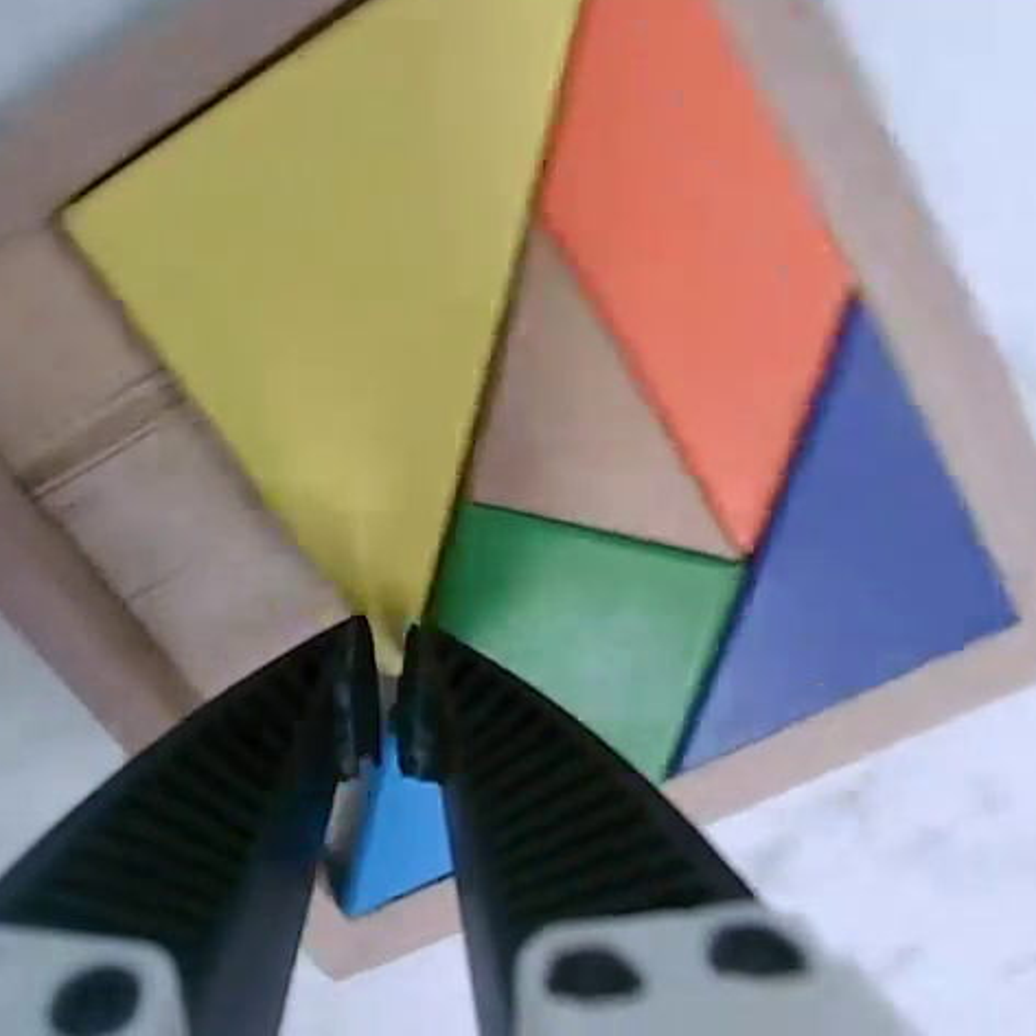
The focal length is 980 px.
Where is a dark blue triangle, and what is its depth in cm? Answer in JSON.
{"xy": [864, 553], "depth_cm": 13.7}
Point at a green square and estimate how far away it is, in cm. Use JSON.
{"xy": [590, 623], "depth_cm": 14.3}
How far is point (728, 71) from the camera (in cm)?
11.5
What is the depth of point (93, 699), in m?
0.147
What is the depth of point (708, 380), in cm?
12.9
